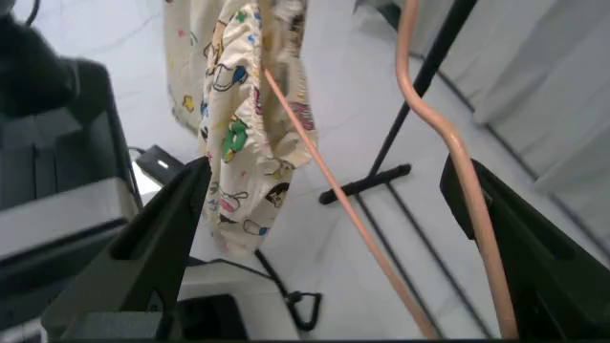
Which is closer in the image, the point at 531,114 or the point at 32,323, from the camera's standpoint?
the point at 32,323

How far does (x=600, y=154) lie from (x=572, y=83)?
0.275 metres

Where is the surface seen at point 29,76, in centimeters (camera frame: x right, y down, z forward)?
(-29.8, -10.2, 32.8)

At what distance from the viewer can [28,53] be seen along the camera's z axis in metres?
0.321

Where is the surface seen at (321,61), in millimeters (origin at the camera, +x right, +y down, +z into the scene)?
(85, -572, 1612)

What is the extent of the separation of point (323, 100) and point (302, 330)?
0.974 metres

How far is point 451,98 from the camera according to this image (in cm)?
155.0

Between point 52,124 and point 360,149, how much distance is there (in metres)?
1.105

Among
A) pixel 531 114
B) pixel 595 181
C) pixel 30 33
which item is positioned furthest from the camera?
pixel 531 114

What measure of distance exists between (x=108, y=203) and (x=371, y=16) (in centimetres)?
194.3

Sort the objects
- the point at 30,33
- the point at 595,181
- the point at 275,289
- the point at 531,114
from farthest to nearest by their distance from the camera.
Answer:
the point at 531,114 > the point at 595,181 > the point at 275,289 > the point at 30,33

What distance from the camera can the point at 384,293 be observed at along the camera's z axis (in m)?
0.999

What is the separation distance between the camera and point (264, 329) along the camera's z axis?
68.2 centimetres

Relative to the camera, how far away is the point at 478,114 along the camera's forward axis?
142.9 cm

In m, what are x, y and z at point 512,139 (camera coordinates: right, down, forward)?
(0.922, -0.144, 1.367)

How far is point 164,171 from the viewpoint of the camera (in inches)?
43.26

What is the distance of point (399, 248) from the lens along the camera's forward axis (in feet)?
3.574

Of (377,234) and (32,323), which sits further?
(377,234)

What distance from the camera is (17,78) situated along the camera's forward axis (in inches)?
12.64

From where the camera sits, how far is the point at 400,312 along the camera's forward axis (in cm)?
96.9

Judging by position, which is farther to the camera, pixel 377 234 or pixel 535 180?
pixel 535 180

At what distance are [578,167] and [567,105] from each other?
237 millimetres

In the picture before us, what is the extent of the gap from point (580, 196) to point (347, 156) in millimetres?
906
